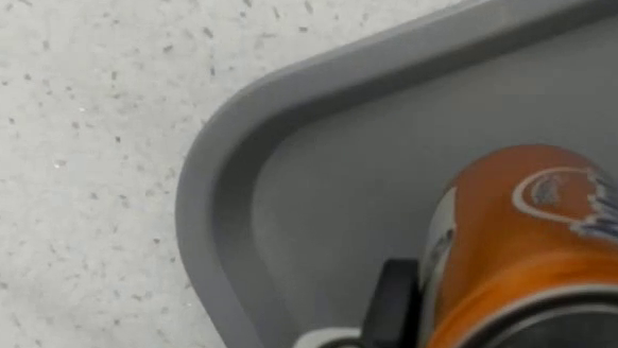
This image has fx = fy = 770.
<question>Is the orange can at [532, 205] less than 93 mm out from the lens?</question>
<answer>no</answer>
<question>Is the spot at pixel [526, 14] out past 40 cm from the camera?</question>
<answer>no</answer>
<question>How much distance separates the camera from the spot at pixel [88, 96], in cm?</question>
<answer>25.5 cm</answer>
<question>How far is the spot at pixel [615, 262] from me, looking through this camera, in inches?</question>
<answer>4.8 in</answer>
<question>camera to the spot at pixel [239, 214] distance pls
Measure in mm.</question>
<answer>253 mm</answer>
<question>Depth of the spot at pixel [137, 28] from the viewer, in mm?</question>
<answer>243 mm</answer>
